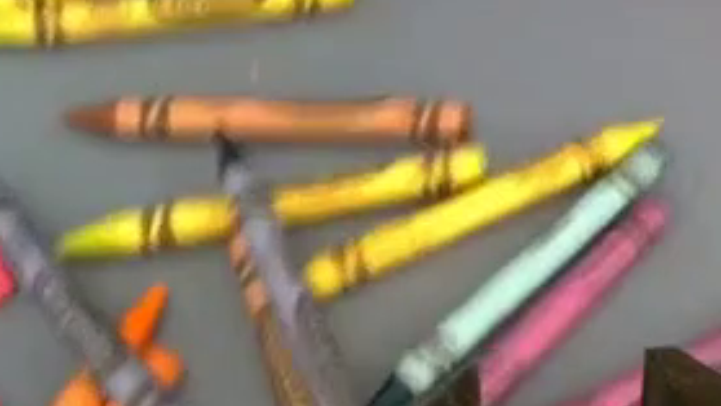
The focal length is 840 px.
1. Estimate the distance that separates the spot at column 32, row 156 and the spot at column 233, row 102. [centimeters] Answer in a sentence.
The direct distance between the spot at column 32, row 156 and the spot at column 233, row 102 works out to 4.6 centimetres.
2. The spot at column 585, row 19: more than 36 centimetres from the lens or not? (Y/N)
N
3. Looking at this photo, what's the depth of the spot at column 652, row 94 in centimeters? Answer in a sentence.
In this image, the depth of the spot at column 652, row 94 is roughly 20.3 centimetres.
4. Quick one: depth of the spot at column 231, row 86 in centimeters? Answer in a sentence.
The spot at column 231, row 86 appears at a camera distance of 20.6 centimetres.
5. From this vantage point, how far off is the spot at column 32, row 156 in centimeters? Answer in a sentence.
The picture puts the spot at column 32, row 156 at a depth of 19.7 centimetres.
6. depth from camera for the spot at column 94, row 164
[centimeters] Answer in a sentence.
The range from the camera to the spot at column 94, row 164 is 19.6 centimetres.
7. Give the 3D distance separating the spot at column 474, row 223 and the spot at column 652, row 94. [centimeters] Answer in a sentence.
The Euclidean distance from the spot at column 474, row 223 to the spot at column 652, row 94 measures 6.2 centimetres.
